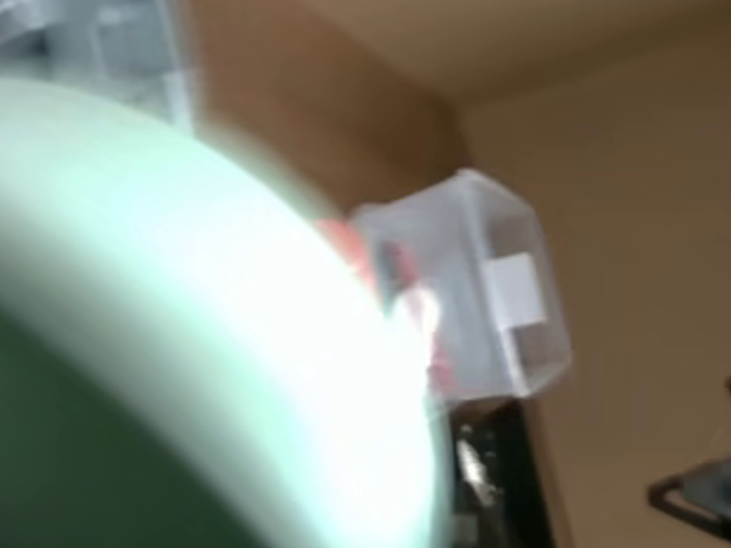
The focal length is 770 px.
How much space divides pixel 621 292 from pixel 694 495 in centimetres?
55.3

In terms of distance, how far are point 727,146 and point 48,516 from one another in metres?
1.03

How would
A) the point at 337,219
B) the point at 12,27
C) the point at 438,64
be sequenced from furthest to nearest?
the point at 438,64 > the point at 337,219 > the point at 12,27

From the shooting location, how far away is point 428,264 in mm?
596

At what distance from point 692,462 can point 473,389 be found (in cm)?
59.3

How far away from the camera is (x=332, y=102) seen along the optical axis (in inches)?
25.80

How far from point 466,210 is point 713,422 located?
64.1cm

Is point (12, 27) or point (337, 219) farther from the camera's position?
point (337, 219)

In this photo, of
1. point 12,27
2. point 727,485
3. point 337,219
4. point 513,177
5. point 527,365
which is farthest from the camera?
point 513,177

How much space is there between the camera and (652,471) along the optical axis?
41.17 inches

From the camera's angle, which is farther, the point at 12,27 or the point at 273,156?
the point at 273,156

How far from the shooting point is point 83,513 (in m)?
0.12

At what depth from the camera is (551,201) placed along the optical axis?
107.9 centimetres

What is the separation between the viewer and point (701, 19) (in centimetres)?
93.7

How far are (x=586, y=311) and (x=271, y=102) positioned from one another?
26.49 inches

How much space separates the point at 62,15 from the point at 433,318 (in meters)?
0.41

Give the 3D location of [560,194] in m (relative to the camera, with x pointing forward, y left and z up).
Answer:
(1.074, -0.280, 0.115)

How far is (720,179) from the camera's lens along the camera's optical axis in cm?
98.5

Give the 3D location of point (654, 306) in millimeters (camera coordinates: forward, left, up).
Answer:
(1029, -400, -45)

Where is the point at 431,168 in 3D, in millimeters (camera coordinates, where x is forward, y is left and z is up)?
(894, -78, 125)

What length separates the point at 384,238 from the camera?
61.1cm

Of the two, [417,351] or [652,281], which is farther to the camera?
[652,281]

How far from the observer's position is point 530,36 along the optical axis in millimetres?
867
